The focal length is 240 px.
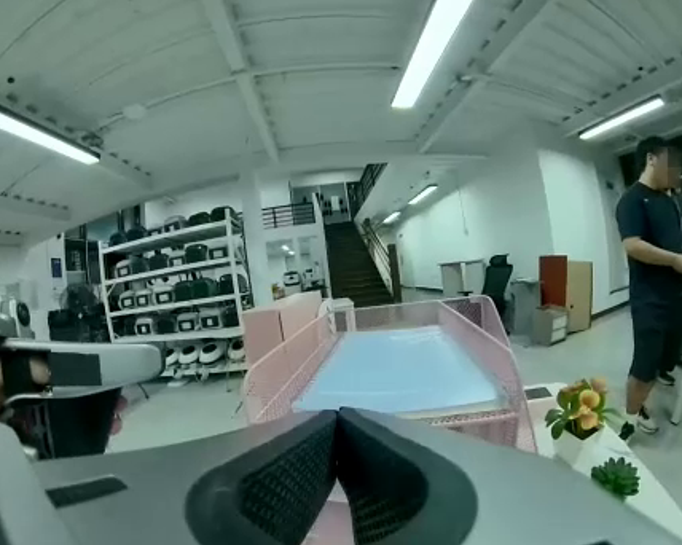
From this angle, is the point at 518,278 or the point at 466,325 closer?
the point at 466,325

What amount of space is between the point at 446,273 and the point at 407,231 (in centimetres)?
185.5

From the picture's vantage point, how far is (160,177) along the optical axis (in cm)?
295.2

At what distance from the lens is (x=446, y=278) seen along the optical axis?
13.884 ft

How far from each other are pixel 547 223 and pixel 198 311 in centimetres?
456.9

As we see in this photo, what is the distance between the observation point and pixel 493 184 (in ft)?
10.829

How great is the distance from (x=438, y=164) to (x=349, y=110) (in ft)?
7.363

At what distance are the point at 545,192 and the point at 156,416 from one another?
504.1 cm

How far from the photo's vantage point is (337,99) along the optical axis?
7.375 ft

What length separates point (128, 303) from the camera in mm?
2686

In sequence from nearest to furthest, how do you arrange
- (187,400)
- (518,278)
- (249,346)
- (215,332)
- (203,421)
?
(249,346)
(203,421)
(187,400)
(215,332)
(518,278)

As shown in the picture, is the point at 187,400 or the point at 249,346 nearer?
the point at 249,346

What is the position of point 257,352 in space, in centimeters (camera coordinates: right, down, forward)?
(-11.9, 11.3, 31.9)

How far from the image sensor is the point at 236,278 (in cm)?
258.7

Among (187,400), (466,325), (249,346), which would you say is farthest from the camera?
(187,400)

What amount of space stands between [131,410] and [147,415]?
31.9cm

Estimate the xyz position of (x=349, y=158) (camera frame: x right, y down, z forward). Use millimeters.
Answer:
(120, -1574, 3176)

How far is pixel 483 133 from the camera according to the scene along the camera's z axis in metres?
2.954

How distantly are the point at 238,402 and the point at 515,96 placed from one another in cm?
443.7

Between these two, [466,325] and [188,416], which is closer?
[466,325]

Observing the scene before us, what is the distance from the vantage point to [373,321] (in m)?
0.479

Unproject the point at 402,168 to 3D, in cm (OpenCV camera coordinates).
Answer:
(110.4, -189.9, 414.2)

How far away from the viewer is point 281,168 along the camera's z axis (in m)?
3.136
